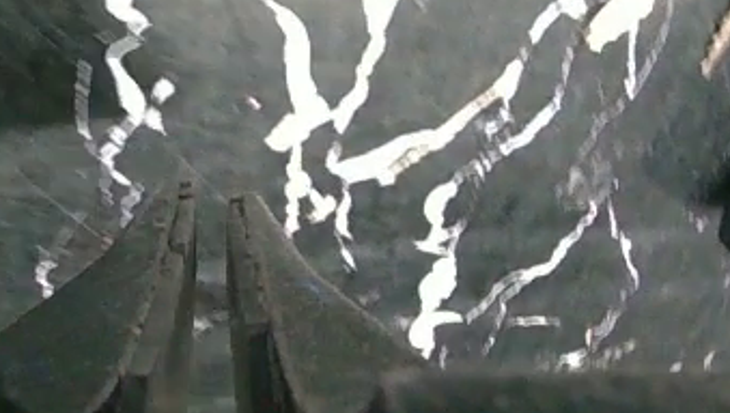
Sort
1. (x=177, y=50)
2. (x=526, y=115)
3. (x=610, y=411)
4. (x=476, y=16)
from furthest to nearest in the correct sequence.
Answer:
(x=526, y=115)
(x=476, y=16)
(x=177, y=50)
(x=610, y=411)

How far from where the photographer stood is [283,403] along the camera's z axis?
68 millimetres

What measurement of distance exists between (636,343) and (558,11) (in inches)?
4.97

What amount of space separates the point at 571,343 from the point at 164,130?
0.144 metres

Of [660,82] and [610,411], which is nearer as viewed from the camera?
[610,411]

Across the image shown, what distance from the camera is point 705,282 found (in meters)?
0.273

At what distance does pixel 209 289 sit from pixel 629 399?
168 mm

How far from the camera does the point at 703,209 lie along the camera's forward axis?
249 millimetres

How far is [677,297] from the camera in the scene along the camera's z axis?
27.2 cm

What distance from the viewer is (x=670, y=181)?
236 mm

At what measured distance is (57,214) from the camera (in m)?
0.169

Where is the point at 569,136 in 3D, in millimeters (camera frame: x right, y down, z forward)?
(44, -16, 211)

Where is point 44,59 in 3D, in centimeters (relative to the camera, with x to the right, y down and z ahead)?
(-5.3, -2.4, 14.7)

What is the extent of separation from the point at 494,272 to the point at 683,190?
5.1cm

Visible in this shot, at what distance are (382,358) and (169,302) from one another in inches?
1.16

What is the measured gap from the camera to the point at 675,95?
0.215m

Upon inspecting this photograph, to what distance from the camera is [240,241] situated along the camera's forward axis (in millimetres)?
116

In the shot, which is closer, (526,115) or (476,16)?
(476,16)

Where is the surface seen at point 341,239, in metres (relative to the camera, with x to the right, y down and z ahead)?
(-0.006, 0.007, 0.204)

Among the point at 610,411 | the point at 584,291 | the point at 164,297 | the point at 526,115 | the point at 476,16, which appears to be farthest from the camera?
the point at 584,291

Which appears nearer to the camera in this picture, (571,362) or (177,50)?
(177,50)

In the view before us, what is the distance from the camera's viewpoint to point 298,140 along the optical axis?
18.1 cm
